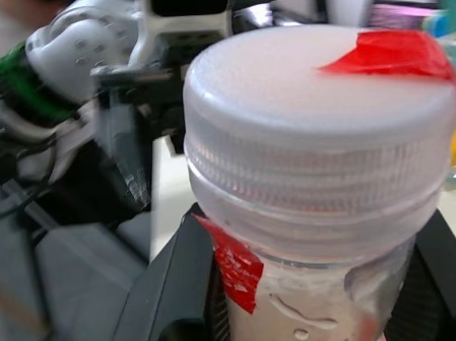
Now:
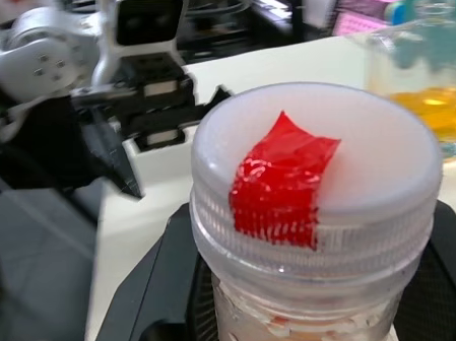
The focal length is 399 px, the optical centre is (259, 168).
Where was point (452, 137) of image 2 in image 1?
out of view
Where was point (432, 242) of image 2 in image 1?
on the gripper
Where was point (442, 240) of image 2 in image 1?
on the gripper
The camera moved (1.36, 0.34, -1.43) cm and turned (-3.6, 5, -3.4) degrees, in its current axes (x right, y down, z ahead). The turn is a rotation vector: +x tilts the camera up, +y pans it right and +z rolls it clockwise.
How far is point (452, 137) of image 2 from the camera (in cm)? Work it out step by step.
Match in image 1: out of view, so can't triangulate
Estimated depth ≈ 37.1 cm
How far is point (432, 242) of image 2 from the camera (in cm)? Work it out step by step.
Match in image 1: it moves with the camera, so can't triangulate
Estimated depth ≈ 6.7 cm
